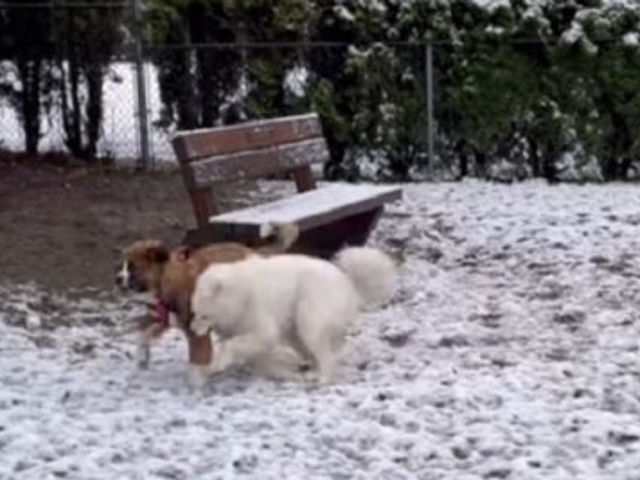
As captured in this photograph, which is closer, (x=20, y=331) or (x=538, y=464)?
(x=538, y=464)

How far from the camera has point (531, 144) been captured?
1171cm

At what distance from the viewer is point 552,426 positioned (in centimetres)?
488

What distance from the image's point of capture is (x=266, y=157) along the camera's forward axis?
7607 millimetres

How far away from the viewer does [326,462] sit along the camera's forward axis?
4536 millimetres

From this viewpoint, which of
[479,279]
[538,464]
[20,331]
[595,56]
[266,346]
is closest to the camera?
[538,464]

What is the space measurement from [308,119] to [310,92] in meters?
3.45

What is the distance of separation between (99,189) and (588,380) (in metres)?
5.82

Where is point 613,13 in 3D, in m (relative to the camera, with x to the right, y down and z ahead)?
(2.49, -1.92, 11.14)

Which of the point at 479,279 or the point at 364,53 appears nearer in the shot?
the point at 479,279

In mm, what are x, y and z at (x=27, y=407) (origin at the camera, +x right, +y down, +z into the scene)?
(-1161, 665, 5177)

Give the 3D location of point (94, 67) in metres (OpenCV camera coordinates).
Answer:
(-2.02, -1.54, 11.75)

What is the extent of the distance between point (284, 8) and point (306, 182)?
3.58 meters

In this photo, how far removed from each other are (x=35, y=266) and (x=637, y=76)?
6061 mm

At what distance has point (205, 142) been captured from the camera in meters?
6.93

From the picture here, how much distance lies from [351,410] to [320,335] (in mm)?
422

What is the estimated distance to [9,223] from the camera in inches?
348

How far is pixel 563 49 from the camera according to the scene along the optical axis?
37.1 feet

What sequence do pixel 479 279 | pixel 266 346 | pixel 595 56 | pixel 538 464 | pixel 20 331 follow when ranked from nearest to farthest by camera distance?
pixel 538 464
pixel 266 346
pixel 20 331
pixel 479 279
pixel 595 56

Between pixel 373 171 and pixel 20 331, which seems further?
pixel 373 171

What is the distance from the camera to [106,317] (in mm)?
6687

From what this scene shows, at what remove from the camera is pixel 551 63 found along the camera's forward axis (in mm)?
11415

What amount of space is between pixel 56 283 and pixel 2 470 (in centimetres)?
287
